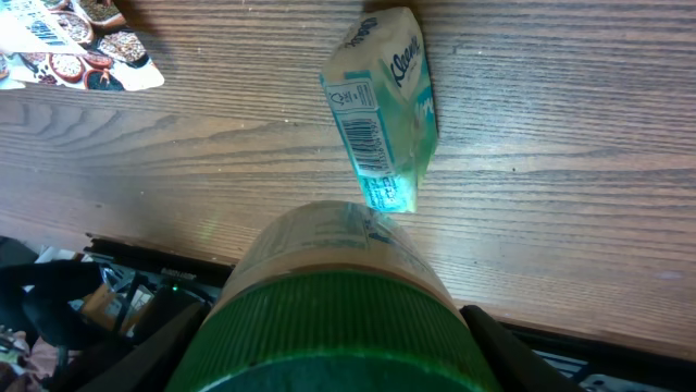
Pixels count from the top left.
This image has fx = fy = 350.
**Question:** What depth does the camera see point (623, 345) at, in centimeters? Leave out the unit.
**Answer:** 29

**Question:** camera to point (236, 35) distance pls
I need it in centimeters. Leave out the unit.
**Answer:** 18

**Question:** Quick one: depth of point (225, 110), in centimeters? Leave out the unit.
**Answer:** 22

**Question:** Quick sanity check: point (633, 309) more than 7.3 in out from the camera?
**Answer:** yes

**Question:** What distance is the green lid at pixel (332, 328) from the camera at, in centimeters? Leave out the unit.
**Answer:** 6

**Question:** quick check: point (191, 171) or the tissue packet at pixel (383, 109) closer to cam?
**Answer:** tissue packet at pixel (383, 109)

